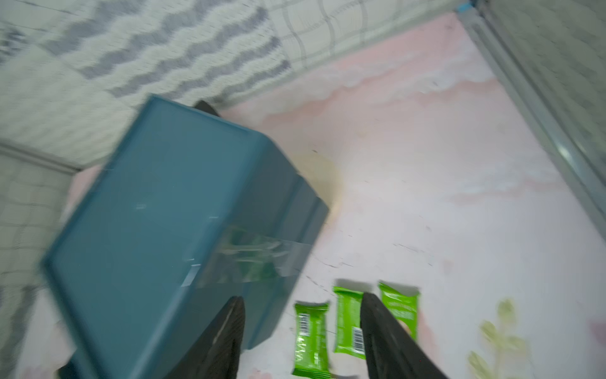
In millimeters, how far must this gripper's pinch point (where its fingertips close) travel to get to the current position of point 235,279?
114

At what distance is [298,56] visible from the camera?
1.567 feet

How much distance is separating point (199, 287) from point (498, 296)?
0.332 meters

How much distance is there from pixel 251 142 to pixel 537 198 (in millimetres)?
361

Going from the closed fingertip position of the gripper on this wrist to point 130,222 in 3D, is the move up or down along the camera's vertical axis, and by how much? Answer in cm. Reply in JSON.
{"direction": "up", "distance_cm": 2.1}

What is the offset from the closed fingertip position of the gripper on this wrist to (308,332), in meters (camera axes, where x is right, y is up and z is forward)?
(0.012, -0.139, 0.201)

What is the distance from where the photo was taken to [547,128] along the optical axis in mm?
293

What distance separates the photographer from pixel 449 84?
14.15 inches

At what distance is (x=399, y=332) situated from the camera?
0.241ft

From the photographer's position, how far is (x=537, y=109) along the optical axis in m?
0.308

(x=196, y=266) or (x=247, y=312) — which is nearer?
(x=196, y=266)

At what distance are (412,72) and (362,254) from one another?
0.319m

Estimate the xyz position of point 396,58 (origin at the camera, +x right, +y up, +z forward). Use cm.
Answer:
(18.9, 23.2, 41.2)

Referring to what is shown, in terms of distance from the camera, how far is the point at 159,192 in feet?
0.612

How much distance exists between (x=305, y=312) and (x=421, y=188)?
0.799 ft

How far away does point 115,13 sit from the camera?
1.196 feet

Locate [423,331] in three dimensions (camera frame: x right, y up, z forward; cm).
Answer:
(15.5, -17.1, 26.7)

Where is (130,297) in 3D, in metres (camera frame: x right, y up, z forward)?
(-0.128, -0.079, 0.161)

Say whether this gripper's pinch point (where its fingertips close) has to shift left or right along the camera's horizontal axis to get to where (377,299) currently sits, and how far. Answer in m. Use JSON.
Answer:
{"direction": "right", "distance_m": 0.032}

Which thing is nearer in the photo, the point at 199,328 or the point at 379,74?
the point at 199,328

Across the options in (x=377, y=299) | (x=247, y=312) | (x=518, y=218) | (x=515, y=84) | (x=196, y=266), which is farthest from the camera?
(x=515, y=84)

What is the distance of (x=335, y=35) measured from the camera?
1.466ft

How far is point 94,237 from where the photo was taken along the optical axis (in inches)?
7.79

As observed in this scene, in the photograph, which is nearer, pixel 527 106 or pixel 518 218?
pixel 518 218

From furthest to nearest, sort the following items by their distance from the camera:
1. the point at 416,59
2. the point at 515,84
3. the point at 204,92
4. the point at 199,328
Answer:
the point at 204,92
the point at 416,59
the point at 515,84
the point at 199,328

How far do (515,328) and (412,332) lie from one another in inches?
4.28
